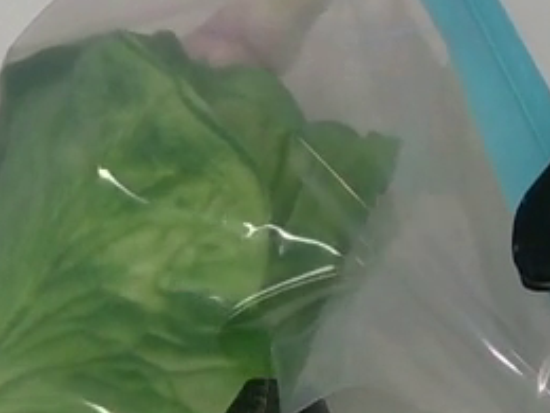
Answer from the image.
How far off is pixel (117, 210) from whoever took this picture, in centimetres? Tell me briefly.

Close to 25.7 centimeters.

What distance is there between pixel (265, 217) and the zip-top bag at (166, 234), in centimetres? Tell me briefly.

Best guess: 3.0 centimeters.

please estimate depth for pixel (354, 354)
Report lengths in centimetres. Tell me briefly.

It's 30.2 centimeters away.

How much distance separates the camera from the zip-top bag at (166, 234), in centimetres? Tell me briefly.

That's 25.0 centimeters.

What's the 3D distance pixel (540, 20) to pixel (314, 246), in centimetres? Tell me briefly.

approx 16.1 centimeters

